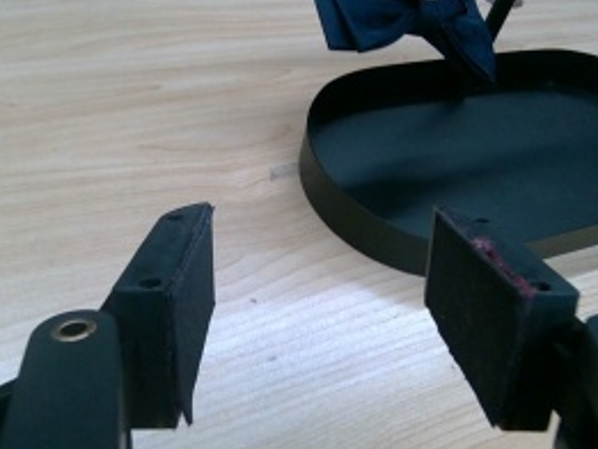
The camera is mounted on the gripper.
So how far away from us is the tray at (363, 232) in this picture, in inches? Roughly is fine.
About 10 inches
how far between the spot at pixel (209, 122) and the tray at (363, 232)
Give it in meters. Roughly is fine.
About 0.13 meters
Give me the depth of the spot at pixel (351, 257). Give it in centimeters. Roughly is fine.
About 27 centimeters
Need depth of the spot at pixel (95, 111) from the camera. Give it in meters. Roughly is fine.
About 0.31 meters
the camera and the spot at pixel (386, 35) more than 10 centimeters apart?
Yes
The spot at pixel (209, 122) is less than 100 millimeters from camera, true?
No
